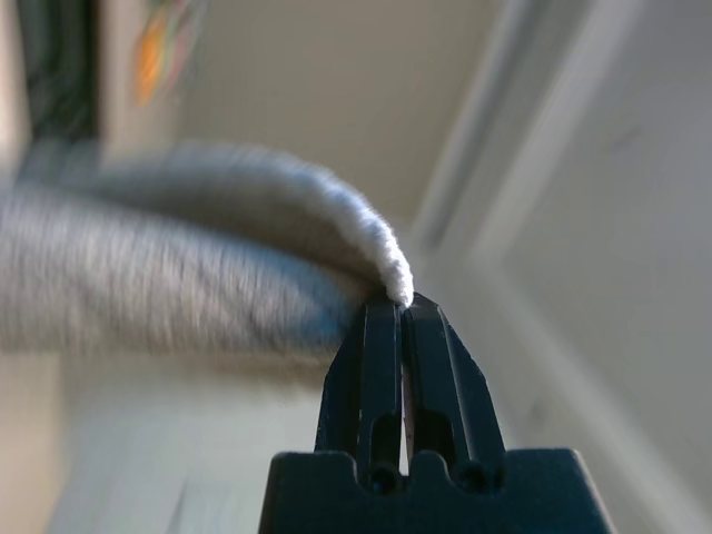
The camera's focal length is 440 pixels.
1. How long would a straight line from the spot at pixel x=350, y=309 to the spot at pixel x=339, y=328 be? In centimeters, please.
0.6 cm
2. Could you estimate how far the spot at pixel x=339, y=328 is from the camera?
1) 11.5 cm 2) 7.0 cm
1
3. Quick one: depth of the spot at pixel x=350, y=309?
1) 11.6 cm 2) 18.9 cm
1
